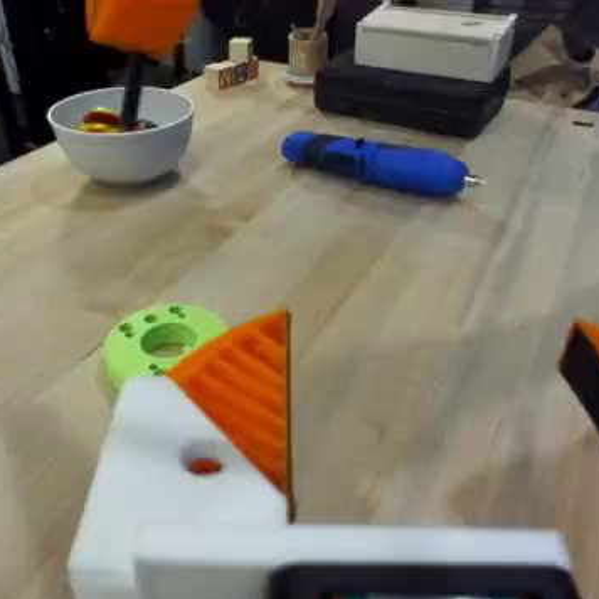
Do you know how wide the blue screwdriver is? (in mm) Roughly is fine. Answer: 45
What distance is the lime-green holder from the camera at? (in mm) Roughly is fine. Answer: 437
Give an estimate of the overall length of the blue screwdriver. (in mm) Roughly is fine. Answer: 209
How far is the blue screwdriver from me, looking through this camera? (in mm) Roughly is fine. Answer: 640
